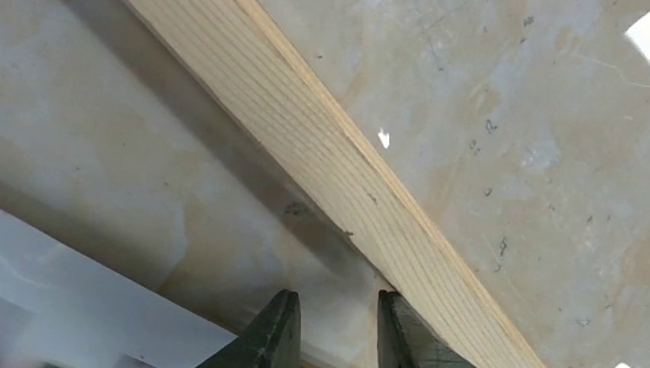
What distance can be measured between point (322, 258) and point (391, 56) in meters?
0.05

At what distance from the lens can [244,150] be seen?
13.6cm

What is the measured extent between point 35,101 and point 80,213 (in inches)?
0.98

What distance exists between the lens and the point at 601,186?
0.597ft

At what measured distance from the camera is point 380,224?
149 mm

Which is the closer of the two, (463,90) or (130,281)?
(130,281)

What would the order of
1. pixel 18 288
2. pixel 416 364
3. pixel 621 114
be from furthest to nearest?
pixel 621 114 > pixel 18 288 > pixel 416 364

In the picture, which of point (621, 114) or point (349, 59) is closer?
point (349, 59)

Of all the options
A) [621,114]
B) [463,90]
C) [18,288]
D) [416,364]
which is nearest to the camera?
[416,364]

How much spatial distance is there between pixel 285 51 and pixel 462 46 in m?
0.05

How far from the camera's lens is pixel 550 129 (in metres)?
0.17

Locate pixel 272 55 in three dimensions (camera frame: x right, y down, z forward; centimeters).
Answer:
(-1.1, -2.8, 12.8)

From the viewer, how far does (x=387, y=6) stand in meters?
0.14

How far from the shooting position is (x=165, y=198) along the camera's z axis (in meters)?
0.13

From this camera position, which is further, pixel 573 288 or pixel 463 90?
pixel 573 288

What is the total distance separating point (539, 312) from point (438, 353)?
105 mm

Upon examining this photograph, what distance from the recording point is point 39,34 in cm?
11.4

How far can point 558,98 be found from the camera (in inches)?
6.51

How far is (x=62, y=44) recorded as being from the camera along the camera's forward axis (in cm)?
11.6

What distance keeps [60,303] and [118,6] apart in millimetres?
64

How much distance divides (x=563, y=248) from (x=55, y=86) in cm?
15.2

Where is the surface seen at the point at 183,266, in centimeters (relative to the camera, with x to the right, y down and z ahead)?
(-3.4, 2.0, 13.8)

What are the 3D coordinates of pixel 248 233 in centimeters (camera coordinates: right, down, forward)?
(-1.9, 1.2, 14.2)
